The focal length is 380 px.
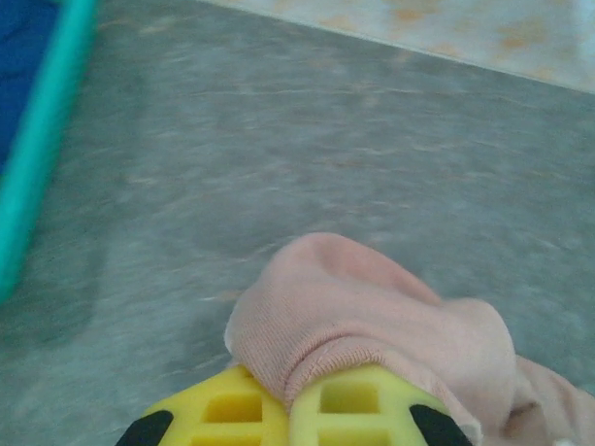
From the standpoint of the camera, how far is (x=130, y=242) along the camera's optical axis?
0.32 metres

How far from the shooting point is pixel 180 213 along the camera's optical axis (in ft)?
1.11

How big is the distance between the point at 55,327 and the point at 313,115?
11.95 inches

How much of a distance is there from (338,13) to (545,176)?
0.31 metres

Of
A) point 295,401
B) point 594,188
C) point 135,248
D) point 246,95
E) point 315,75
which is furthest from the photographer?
point 594,188

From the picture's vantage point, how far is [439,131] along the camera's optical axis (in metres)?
0.44

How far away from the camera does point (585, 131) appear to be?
0.49m

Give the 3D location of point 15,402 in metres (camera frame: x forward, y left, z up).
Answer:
(0.272, 0.207, -0.132)

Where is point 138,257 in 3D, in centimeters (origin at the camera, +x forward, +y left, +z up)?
(32.0, 13.5, -2.9)

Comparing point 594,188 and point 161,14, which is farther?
point 594,188

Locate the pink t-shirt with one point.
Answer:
[370, 318]

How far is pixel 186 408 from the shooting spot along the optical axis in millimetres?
65

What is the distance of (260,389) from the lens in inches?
2.82

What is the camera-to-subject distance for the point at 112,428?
0.28 metres

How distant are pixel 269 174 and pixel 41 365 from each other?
24.5 centimetres

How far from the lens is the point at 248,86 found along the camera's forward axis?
392mm

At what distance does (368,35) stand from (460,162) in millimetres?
184

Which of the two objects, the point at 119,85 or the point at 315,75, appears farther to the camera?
the point at 315,75
